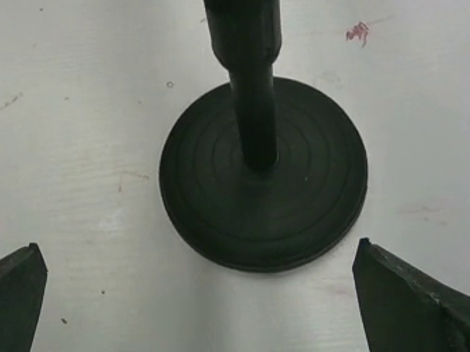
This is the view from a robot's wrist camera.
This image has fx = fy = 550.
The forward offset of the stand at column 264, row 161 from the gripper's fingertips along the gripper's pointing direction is 10.8 centimeters.
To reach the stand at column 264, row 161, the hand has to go right.
